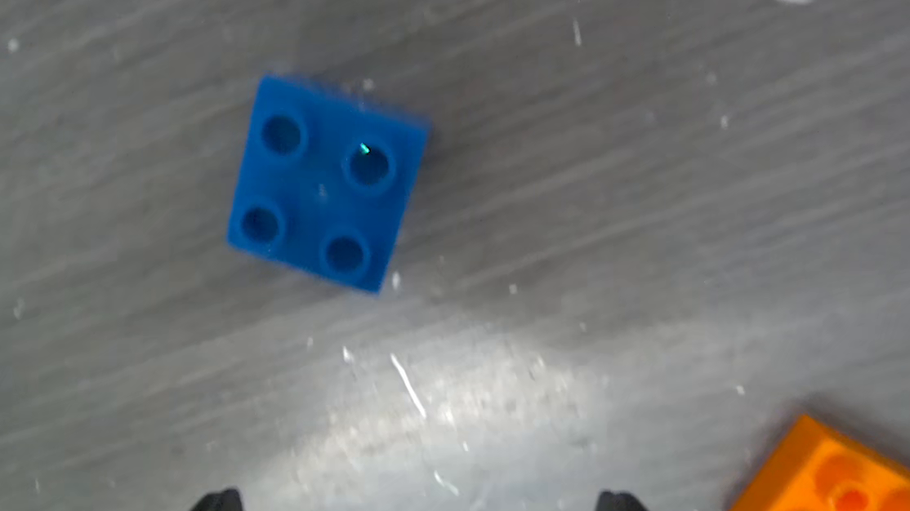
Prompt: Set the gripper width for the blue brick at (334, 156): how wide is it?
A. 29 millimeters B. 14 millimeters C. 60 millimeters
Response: A.

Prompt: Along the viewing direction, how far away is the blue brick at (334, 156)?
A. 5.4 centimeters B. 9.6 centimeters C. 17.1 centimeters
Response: B.

